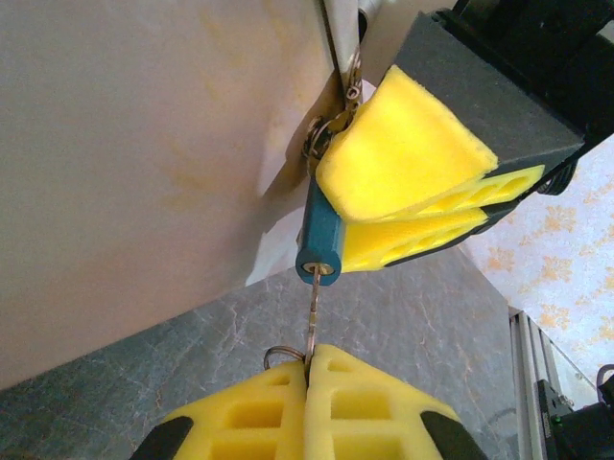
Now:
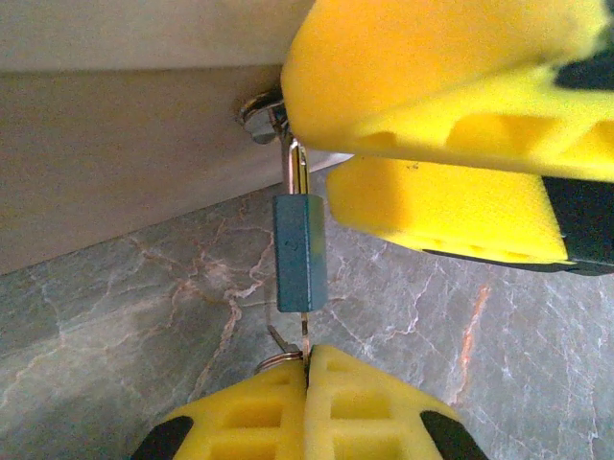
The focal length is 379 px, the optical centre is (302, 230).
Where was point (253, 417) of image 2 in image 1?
moved
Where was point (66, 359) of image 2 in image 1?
out of view
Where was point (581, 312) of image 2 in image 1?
hidden
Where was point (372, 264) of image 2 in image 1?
hidden
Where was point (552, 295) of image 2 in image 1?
hidden
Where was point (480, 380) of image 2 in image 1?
out of view
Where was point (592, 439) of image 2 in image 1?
out of view
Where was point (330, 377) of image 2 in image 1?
moved
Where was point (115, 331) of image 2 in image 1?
out of view
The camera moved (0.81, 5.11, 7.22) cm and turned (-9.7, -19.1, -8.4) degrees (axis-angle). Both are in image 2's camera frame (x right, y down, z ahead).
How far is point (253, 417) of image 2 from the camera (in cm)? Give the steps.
Same point in image 1: it moved, so can't triangulate
Estimated depth ≈ 6.8 cm
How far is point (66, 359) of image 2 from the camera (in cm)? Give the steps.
Same point in image 1: out of view, so can't triangulate
Estimated depth ≈ 9.2 cm
